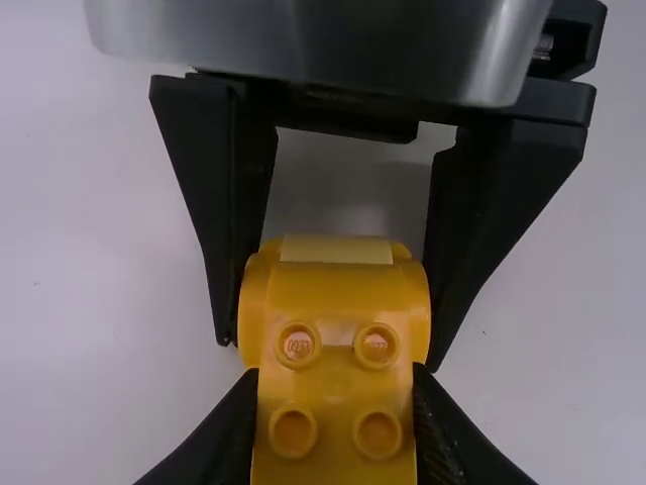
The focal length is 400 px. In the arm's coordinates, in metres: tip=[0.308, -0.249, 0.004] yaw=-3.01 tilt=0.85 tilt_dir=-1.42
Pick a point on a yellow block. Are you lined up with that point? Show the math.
Yellow block: at (335, 308)
Spot straight below the gripper: (333, 389)
Error right in the image ~ 0.001 m
Error up in the image ~ 0.016 m
Image right, in the arm's axes = (cos(yaw), sin(yaw)) = (cos(-3.01), sin(-3.01)) = (-0.991, -0.131)
Image up, in the arm's axes = (-sin(yaw), cos(yaw)) = (0.131, -0.991)
Move = error right * image right + error up * image up = 0.001 * (-0.991, -0.131) + 0.016 * (0.131, -0.991) = (0.001, -0.016) m
Target = tip + move = (0.308, -0.249) + (0.001, -0.016) = (0.309, -0.265) m
Length of the move = sqrt(0.001**2 + (-0.016)**2) = 0.016 m
Lined up (within 0.02 m)? 0.016 < 0.02, so yes
